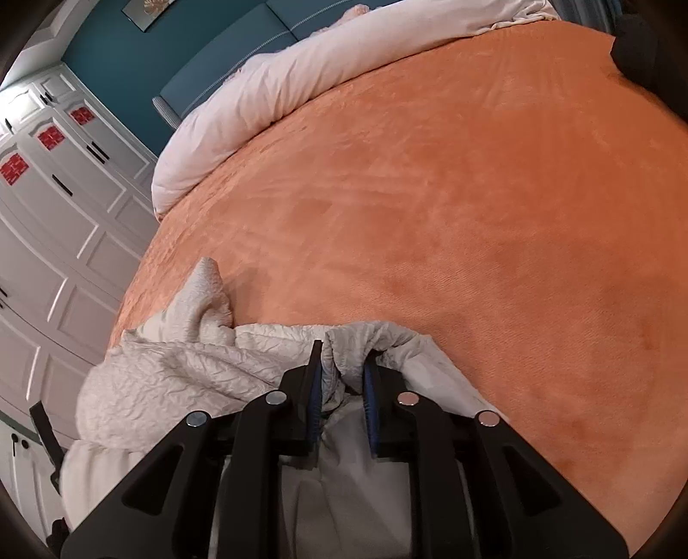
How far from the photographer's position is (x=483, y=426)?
0.06 metres

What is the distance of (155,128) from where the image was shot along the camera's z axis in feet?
4.56

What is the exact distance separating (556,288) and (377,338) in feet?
0.32

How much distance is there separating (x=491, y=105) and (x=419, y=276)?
0.23 m

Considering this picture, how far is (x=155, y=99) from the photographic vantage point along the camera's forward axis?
1123 millimetres

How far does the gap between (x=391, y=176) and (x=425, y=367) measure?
17.5 cm

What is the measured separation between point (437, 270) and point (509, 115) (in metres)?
0.20

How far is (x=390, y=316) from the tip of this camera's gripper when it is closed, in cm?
3.5

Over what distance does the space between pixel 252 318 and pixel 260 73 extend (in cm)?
76.1

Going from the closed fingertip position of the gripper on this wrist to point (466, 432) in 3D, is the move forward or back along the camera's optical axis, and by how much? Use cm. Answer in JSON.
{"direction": "back", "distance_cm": 6.3}

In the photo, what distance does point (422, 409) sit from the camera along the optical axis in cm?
7.2

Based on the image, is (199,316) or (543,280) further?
(199,316)

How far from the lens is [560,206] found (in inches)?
4.77

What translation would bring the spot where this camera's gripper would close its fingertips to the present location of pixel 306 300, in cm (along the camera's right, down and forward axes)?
(-3.0, -2.1, 6.3)

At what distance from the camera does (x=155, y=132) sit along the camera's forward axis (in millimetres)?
1418

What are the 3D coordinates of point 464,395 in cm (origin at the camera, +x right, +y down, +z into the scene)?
(4.6, 4.5, 8.9)

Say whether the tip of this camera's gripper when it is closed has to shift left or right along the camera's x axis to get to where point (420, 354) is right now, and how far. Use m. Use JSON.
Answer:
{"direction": "right", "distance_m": 0.032}

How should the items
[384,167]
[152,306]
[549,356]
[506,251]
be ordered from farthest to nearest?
[152,306], [384,167], [506,251], [549,356]

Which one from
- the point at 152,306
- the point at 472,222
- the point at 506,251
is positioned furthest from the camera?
the point at 152,306

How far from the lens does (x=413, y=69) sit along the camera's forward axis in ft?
1.30

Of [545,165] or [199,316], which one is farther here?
[199,316]

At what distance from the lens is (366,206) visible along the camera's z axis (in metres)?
0.22

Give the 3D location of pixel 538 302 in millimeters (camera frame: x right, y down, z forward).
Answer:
(96, 11, 106)

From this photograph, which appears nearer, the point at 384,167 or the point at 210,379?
the point at 210,379

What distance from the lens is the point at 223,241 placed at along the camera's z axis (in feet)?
1.15

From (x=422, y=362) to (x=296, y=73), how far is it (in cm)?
77.7

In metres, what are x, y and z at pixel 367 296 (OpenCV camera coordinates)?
(0.013, 0.010, 0.166)
